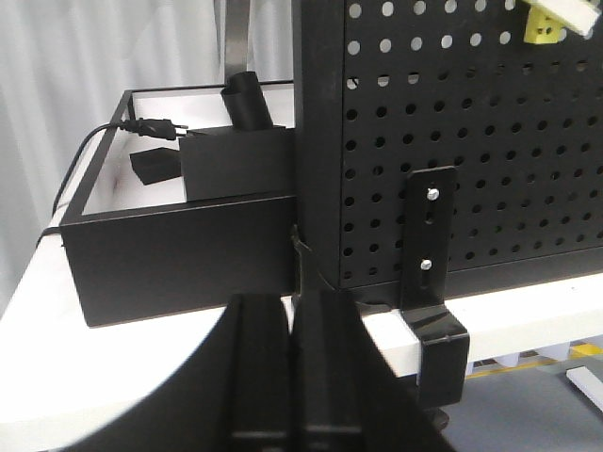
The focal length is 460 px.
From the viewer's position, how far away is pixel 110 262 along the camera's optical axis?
26.9 cm

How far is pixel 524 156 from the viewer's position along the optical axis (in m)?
0.27

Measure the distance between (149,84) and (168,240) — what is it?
2.432 ft

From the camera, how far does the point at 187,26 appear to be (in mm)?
899

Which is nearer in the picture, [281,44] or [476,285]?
[476,285]

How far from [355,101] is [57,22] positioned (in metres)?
0.84

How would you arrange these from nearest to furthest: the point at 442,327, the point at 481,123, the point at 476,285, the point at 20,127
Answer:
the point at 481,123
the point at 442,327
the point at 476,285
the point at 20,127

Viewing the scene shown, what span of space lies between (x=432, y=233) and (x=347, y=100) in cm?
9.7

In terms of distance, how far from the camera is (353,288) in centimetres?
27.8

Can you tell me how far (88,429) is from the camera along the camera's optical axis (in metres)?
0.24

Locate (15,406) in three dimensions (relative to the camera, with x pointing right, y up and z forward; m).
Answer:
(-0.139, -0.102, 0.235)

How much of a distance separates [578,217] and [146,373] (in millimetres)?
277

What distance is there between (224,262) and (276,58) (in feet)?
2.63

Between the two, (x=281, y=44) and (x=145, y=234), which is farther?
(x=281, y=44)

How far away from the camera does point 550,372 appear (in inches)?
53.79

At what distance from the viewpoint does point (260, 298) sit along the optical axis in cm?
10.6

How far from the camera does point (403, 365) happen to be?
272mm

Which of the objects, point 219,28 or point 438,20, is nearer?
point 438,20

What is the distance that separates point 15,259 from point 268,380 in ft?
3.52

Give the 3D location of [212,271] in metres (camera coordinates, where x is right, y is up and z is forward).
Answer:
(-0.048, -0.041, 0.287)

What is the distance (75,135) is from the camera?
939 mm

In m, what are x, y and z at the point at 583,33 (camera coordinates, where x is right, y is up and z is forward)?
(0.141, 0.082, 0.222)

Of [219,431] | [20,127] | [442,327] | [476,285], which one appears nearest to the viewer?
[219,431]
